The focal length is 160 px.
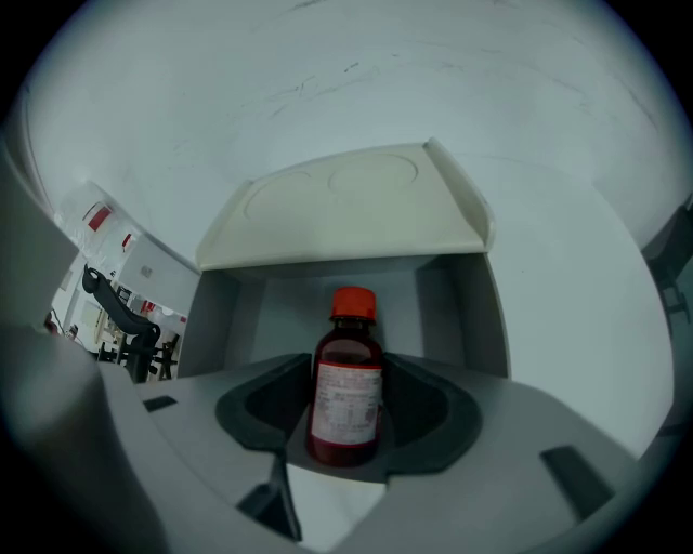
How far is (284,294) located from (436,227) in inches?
5.84

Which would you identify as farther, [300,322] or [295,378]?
[300,322]

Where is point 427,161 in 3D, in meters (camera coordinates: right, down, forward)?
(0.071, -0.103, 0.121)

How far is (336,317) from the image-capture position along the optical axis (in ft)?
0.329

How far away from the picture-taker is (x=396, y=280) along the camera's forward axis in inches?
5.56

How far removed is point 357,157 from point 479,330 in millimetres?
186

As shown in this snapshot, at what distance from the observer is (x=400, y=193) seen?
0.353 ft

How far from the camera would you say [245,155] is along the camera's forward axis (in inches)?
10.81

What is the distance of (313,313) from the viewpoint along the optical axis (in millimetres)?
147

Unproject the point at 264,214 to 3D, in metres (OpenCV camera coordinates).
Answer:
(-0.077, -0.058, 0.138)

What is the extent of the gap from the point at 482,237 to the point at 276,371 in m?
0.124

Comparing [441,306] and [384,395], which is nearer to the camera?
[384,395]

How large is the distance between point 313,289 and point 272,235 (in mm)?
64

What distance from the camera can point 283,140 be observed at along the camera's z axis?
0.829 ft

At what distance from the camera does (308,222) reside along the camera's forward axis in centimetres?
11.6

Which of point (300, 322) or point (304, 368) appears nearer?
point (304, 368)

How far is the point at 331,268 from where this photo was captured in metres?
0.147

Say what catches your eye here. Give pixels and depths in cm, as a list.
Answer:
- small dark-red bottle (348, 379): 7.8 cm
- open box (293, 303): 15.6 cm
